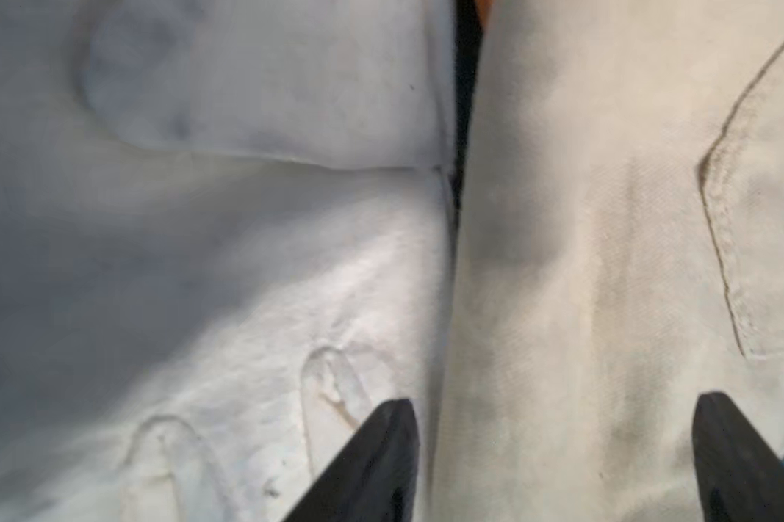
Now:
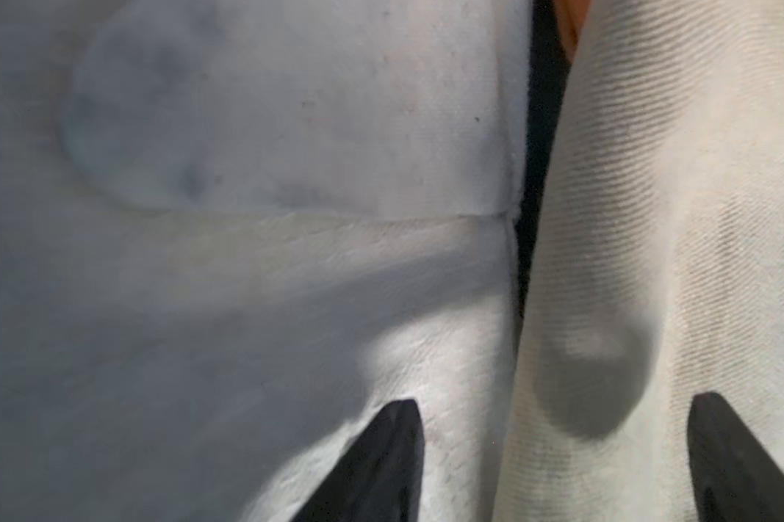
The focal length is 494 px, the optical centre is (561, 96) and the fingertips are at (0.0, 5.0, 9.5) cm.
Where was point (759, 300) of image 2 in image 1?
[663, 239]
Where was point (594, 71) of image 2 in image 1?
[500, 39]
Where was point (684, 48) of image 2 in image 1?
[561, 20]
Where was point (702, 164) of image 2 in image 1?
[600, 122]
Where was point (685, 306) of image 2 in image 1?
[597, 244]
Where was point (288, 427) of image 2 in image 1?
[259, 340]
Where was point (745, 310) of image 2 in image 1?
[651, 247]
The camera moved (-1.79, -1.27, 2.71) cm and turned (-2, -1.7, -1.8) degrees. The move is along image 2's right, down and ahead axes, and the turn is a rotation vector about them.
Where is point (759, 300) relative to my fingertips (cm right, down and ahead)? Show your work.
In image 1: (663, 239)
Lens distortion: small
Corrected for the turn = (663, 239) rotated by (2, 1.7, 1.8) degrees = (673, 225)
Parallax in x = 673 − 759 = -86 px
Pixels from centre = 673 − 561 = 112 px
Depth = (focal length × move right − pixels from centre × move ahead) / parallax = (494 × (-1.79) − 112 × 2.71) / (-86) = (-884.26 − 303.52) / (-86) = -1187.78 / (-86) = 13.8 cm
Right of the camera ≈ 5.5 cm
Down from the camera ≈ 5.3 cm
Offset = (right, down, depth) − fingertips = (5.5, 5.3, 13.8) − (0.0, 5.0, 9.5) = (5.5, 0.3, 4.3) cm
Would the fingertips close on that exact spot? no
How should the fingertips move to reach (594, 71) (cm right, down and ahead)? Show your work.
In image 1: (500, 39)
Lens distortion: small
Corrected for the turn = (500, 39) rotated by (2, 1.7, 1.8) degrees = (517, 20)
Parallax in x = 517 − 594 = -77 px
Pixels from centre = 517 − 561 = -44 px
Depth = (focal length × move right − pixels from centre × move ahead) / parallax = (494 × (-1.79) − (-44) × 2.71) / (-77) = (-884.26 − (-119.24)) / (-77) = -765.02 / (-77) = 9.9 cm
Right of the camera = (x − centre x) × depth / focal length = (594 − 561) × 9.9 / 494 = 0.7 cm
Down from the camera = (y − centre y) × depth / focal length = (71 − 96) × 9.9 / 494 = -0.5 cm
Offset = (right, down, depth) − fingertips = (0.7, -0.5, 9.9) − (0.0, 5.0, 9.5) = (0.7, -5.5, 0.4) cm
Would the fingertips close on that exact spot? no
